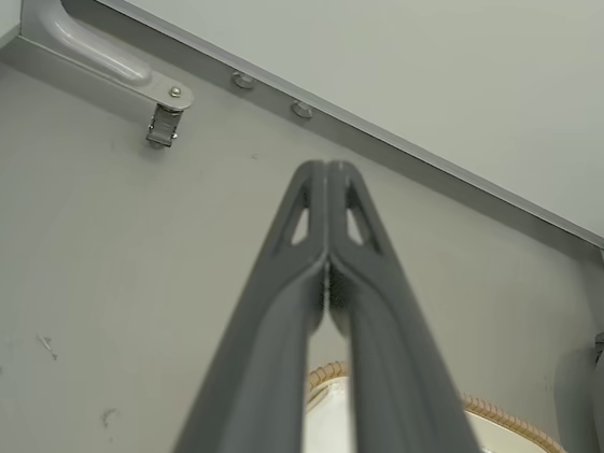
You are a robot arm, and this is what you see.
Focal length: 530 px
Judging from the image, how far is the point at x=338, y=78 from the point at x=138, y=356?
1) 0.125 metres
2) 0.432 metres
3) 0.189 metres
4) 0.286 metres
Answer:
2)
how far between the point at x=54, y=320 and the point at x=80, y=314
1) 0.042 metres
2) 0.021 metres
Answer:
2)
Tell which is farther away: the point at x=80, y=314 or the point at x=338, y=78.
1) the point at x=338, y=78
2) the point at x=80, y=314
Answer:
1)
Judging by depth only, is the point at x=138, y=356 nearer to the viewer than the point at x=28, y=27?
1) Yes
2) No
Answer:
1)
